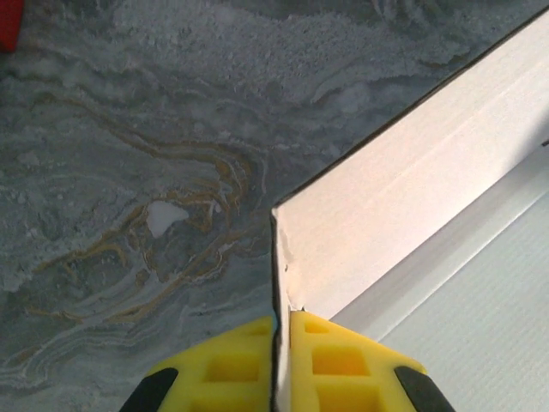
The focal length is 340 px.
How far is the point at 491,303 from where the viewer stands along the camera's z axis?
19.6 cm

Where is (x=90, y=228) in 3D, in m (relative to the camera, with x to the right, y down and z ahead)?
(-0.099, 0.012, 0.175)

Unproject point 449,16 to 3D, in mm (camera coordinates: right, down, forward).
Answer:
(117, -130, 228)

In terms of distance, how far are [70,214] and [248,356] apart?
149 millimetres

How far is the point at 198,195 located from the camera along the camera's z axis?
18.6 centimetres

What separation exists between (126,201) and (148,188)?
1.3 centimetres

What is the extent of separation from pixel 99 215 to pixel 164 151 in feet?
0.159

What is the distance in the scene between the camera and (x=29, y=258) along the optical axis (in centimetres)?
16.9

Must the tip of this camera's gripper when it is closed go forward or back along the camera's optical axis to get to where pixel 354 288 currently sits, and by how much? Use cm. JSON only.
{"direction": "forward", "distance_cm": 9.0}

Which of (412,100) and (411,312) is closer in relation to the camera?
(411,312)

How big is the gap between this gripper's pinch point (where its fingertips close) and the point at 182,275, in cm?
10.1

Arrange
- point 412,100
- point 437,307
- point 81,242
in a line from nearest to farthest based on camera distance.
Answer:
point 81,242
point 437,307
point 412,100

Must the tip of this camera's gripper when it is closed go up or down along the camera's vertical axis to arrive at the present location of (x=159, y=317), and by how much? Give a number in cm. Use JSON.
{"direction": "down", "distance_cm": 2.3}

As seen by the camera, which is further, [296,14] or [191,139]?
[296,14]

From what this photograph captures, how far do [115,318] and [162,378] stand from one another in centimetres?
13.0

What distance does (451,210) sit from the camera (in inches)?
7.99

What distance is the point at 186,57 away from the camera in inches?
7.72

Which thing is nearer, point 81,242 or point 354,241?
point 354,241

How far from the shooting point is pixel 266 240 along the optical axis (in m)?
0.189

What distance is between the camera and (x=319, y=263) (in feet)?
0.435

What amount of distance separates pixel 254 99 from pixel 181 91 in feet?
0.138

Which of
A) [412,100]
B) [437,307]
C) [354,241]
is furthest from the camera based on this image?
[412,100]

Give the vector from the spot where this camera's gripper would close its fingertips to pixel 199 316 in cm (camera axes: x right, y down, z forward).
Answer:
(-4.3, 2.3, 8.5)

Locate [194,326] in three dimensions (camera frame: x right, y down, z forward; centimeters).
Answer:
(-4.4, 6.3, 17.7)

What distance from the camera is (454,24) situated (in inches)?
8.98

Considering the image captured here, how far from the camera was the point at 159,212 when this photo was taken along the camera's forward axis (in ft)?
0.597

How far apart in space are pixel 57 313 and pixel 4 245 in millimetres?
44
